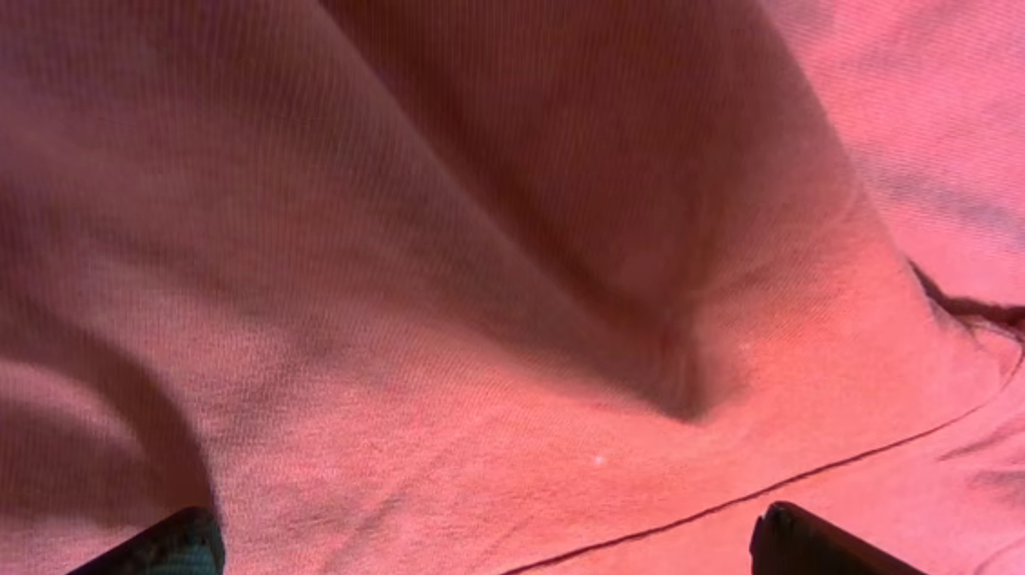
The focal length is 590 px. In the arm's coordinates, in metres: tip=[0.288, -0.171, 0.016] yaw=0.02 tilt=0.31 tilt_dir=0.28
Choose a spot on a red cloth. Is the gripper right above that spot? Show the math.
Red cloth: at (418, 278)
Where the gripper would land: (449, 459)
Gap right in the picture ≈ -0.005 m
Gap up in the picture ≈ 0.038 m
Picture right, in the arm's axes = (cos(yaw), sin(yaw)) = (cos(0.02), sin(0.02)) = (1.000, 0.020)
Picture up, in the arm's axes = (-sin(yaw), cos(yaw)) = (-0.020, 1.000)
Move = gap right × picture right + gap up × picture up = -0.005 × (1.000, 0.020) + 0.038 × (-0.020, 1.000) = (-0.006, 0.038) m
New position = tip + move = (0.288, -0.171) + (-0.006, 0.038) = (0.282, -0.133) m
Distance to move = √((-0.006)² + 0.038²) = 0.038 m
Lined up (within 0.02 m)? 0.038 ≥ 0.02, so no
